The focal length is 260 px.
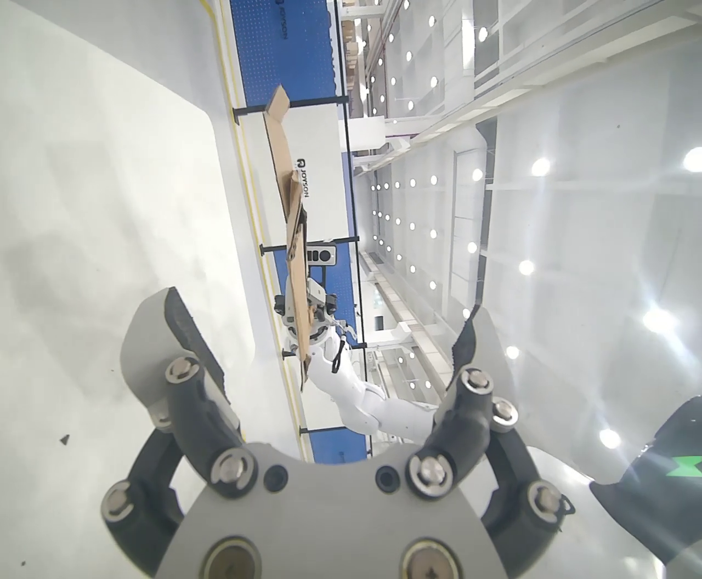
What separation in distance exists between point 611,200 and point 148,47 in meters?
4.73

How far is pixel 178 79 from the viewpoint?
5.113 feet

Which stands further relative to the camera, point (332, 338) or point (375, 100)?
point (375, 100)

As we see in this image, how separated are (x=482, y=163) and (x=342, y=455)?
5799 millimetres

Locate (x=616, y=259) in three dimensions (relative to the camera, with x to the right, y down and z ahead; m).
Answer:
(3.506, -0.441, 3.033)

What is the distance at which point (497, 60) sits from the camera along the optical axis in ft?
12.47

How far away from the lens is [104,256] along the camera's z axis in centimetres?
25.5

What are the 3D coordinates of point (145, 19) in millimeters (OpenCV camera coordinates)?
(-1001, -1448, 1215)

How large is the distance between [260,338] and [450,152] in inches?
219.32

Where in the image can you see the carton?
(290,231)

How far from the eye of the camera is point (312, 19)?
2.32 metres

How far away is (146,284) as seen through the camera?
31.7cm

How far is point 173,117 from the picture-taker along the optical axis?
1.304ft

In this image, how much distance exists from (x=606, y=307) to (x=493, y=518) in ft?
15.39

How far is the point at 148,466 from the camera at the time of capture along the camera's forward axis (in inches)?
2.82

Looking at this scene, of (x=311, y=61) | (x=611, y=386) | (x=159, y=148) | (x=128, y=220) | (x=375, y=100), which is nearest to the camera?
(x=128, y=220)

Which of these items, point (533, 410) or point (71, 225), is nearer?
point (71, 225)

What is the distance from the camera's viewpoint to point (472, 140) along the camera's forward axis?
496.0cm
